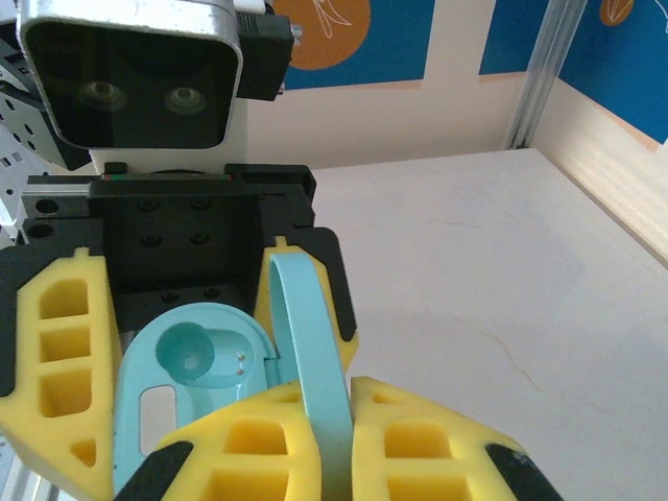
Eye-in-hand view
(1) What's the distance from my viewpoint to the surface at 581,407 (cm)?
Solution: Approximately 42.6 cm
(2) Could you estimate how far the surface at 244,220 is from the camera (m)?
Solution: Approximately 0.146 m
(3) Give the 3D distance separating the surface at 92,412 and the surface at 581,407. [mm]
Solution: Approximately 476 mm
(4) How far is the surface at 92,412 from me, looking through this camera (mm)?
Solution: Approximately 95 mm
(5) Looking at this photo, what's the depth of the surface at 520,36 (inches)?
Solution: Approximately 28.1 in
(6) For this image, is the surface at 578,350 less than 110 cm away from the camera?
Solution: Yes
